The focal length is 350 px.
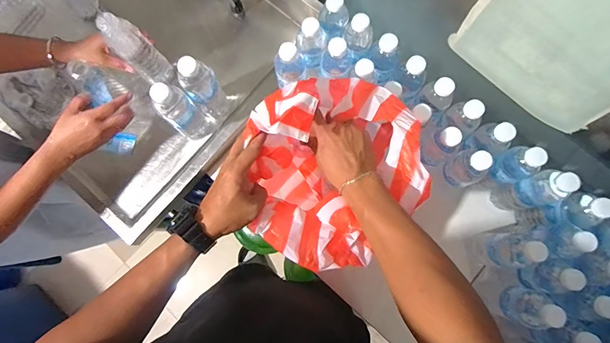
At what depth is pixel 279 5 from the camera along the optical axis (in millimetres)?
817

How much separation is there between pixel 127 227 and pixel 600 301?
83.2 cm

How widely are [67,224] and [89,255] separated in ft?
2.702

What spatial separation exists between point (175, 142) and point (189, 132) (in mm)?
56

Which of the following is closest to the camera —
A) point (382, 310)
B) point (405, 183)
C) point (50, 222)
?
point (405, 183)

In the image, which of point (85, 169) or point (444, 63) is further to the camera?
point (85, 169)

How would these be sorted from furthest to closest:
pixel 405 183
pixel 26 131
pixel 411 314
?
pixel 26 131 → pixel 405 183 → pixel 411 314

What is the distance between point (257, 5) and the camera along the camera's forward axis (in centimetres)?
81.1

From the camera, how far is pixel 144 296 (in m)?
0.428

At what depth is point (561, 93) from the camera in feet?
1.617

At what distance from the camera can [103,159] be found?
2.413 ft

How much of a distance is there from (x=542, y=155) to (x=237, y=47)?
655 mm

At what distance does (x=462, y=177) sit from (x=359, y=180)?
0.251m

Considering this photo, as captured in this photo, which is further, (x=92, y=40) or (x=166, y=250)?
(x=92, y=40)

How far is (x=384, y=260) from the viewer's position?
0.423 meters

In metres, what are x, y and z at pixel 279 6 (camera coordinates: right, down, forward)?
(-0.059, -0.386, 0.817)

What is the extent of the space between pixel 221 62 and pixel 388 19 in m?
0.392

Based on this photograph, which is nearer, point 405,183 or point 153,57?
point 405,183

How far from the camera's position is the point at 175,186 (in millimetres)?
728

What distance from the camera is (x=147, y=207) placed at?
0.725 meters

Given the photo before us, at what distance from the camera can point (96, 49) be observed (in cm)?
65.5

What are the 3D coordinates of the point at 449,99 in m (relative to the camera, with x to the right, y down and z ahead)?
(0.257, -0.129, 0.625)

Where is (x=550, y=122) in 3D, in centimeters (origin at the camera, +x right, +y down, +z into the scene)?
(38.8, -7.7, 55.2)
